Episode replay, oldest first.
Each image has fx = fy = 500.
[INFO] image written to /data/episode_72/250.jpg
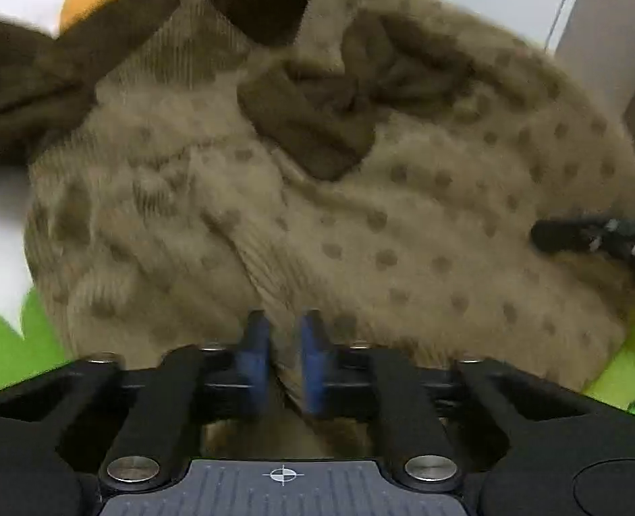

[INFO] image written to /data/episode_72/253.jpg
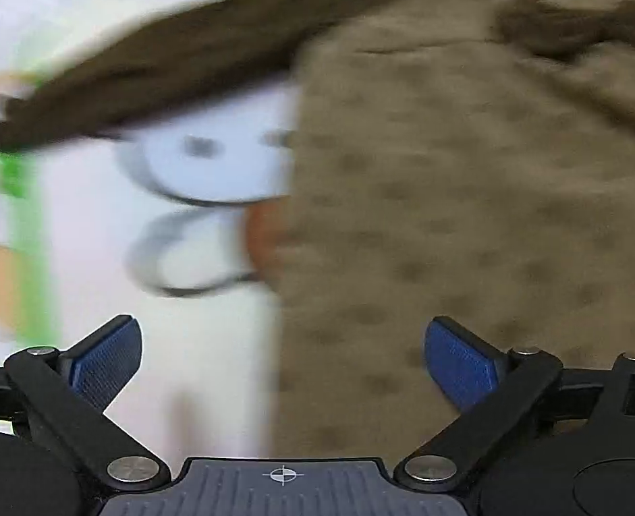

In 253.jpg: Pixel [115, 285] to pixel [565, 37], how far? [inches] 9.9 inches
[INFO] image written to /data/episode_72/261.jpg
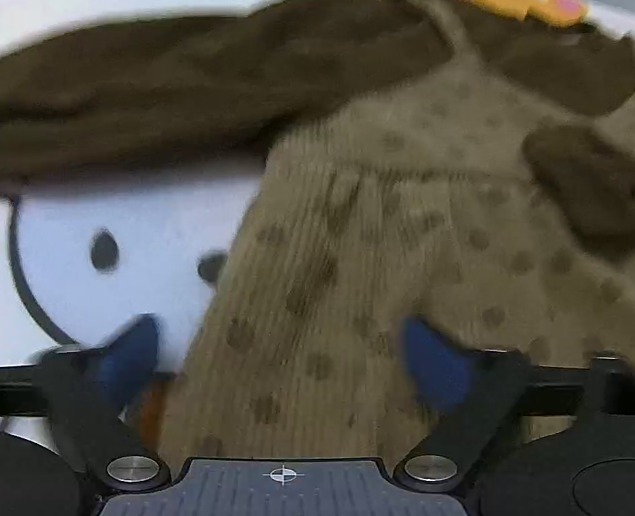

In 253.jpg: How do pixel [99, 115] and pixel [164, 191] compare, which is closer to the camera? Pixel [164, 191]
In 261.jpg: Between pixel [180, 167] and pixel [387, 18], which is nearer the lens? Pixel [180, 167]
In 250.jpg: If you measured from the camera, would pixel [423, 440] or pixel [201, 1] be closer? Pixel [423, 440]
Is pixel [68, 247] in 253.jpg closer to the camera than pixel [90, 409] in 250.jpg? No
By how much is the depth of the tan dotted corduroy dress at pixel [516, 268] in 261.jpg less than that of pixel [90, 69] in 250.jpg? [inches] 2.5 inches
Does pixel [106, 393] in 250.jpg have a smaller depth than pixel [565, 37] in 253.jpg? Yes
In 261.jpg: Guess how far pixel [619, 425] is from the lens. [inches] 2.6 inches
